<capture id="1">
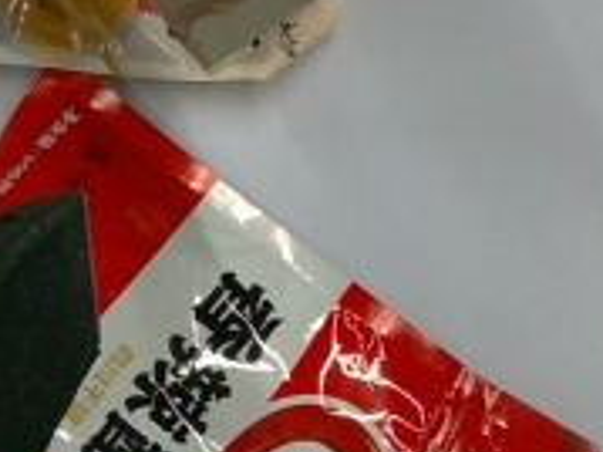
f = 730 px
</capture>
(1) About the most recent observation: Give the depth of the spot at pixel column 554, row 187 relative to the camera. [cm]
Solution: 28.7 centimeters
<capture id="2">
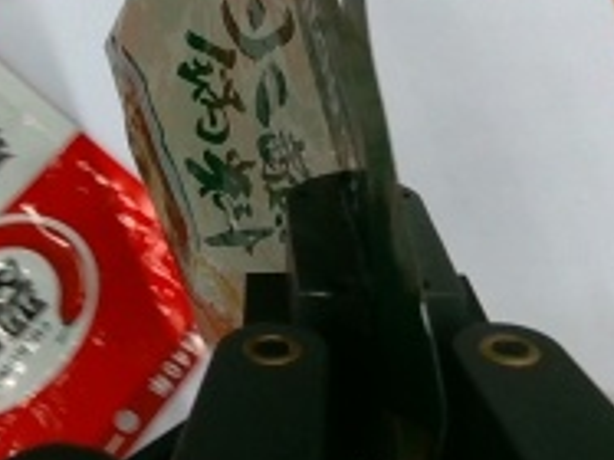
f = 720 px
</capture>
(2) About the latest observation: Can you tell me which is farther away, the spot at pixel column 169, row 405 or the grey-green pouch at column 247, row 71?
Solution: the spot at pixel column 169, row 405
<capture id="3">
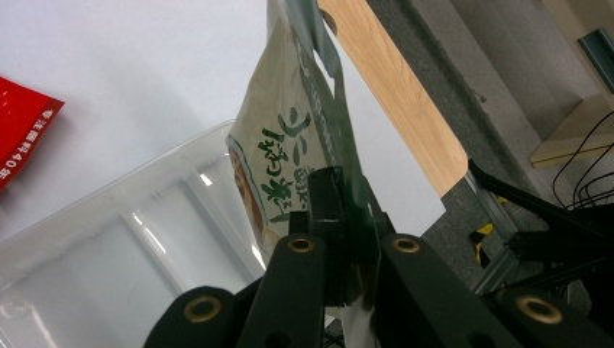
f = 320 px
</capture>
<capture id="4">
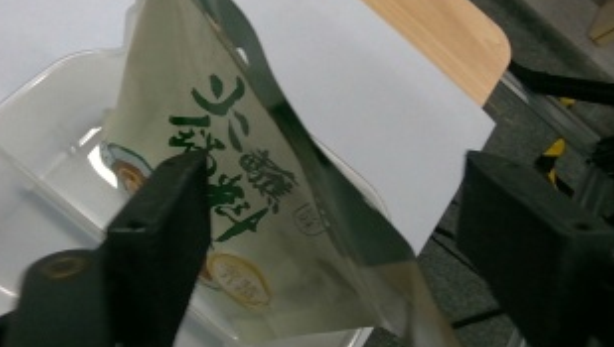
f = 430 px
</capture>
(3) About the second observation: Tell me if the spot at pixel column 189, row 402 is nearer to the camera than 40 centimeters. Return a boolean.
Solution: true
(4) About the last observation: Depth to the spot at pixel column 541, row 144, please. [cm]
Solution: 112.9 centimeters
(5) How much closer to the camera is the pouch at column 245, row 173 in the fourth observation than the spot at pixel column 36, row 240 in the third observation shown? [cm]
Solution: 8.3 centimeters
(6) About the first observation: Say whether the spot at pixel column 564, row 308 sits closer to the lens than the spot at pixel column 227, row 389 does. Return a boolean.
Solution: false
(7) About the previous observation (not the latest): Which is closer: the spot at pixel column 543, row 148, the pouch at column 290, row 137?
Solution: the pouch at column 290, row 137
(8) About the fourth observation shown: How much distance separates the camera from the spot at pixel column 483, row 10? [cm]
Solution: 115.3 centimeters
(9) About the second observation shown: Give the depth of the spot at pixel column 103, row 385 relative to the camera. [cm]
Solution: 28.4 centimeters
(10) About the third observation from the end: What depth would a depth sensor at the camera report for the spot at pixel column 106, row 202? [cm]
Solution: 29.9 centimeters
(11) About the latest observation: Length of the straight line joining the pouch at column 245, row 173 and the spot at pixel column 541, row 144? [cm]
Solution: 117.9 centimeters
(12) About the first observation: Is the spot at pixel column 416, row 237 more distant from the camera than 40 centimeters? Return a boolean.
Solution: false
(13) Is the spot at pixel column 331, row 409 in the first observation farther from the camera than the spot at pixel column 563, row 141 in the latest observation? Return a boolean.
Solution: false
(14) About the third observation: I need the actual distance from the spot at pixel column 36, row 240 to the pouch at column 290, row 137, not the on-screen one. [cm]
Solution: 21.2 centimeters
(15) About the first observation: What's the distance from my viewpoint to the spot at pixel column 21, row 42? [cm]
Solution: 23.5 centimeters
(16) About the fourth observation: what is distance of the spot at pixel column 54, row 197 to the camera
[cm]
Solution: 19.8 centimeters
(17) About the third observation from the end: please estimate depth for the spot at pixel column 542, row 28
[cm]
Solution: 38.5 centimeters
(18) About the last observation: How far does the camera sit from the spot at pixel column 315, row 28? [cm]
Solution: 26.2 centimeters
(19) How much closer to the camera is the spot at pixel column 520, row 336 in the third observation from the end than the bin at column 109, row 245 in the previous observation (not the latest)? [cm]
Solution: 15.8 centimeters
